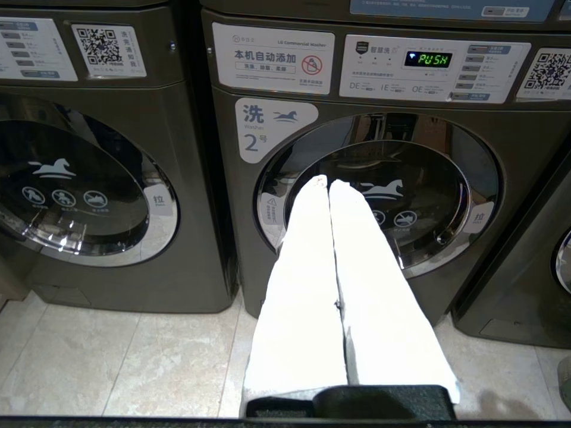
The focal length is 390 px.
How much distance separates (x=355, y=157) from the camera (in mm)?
776

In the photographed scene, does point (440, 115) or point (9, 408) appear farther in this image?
point (9, 408)

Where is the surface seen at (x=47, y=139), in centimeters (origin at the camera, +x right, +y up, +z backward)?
(-48.4, 15.2, -80.4)

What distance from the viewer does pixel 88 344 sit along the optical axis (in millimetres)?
1269

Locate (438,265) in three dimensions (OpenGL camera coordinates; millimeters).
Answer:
(394, -132, -1002)

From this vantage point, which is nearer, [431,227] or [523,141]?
[523,141]

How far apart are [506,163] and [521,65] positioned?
21.3cm

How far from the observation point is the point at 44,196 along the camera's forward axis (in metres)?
0.934

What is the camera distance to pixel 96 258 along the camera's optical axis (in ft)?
3.508

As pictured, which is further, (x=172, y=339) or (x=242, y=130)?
(x=172, y=339)

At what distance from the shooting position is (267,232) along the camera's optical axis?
948 mm

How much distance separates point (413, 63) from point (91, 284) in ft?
3.571

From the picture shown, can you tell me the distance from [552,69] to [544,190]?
322mm

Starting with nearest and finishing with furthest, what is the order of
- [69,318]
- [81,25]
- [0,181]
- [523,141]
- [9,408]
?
[81,25]
[523,141]
[0,181]
[9,408]
[69,318]

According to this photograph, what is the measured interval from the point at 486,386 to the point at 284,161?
96.2cm

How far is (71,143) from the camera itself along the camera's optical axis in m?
0.807

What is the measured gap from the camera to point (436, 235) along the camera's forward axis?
37.26 inches

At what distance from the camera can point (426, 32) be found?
1.865 ft

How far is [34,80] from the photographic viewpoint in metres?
0.681

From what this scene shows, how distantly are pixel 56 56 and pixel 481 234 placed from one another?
934 millimetres

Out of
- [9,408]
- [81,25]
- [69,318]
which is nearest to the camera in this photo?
[81,25]

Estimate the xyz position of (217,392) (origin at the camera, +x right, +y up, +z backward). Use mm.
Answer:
(-202, -528, -1157)

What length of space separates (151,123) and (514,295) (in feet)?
3.344
